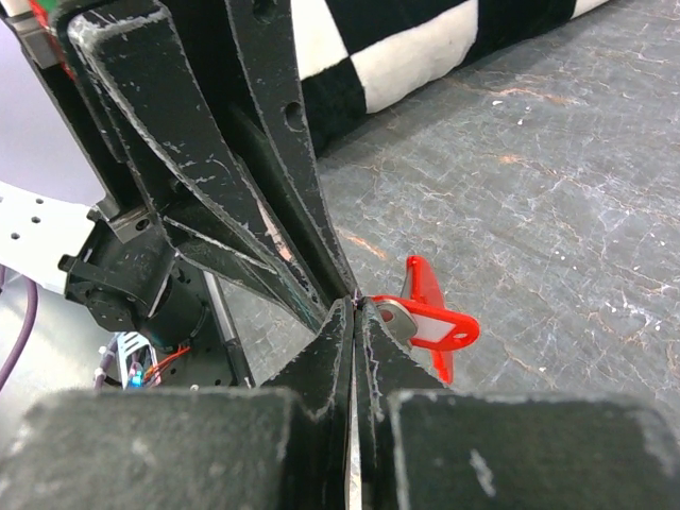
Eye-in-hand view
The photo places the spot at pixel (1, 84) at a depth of 563 mm.
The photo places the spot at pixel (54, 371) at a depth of 523 mm.
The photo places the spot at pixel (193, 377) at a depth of 441 mm.
